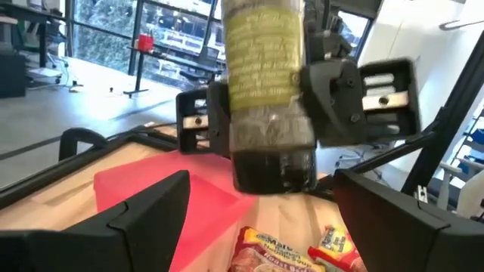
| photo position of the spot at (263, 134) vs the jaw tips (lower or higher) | higher |
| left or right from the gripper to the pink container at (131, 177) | left |
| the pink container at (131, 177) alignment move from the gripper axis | left by 20.5 cm, down by 15.4 cm |
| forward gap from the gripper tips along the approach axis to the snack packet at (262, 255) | 15.3 cm |
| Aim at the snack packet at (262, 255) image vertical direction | down |
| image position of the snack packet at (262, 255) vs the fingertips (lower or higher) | lower |
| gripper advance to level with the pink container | 27.7 cm |
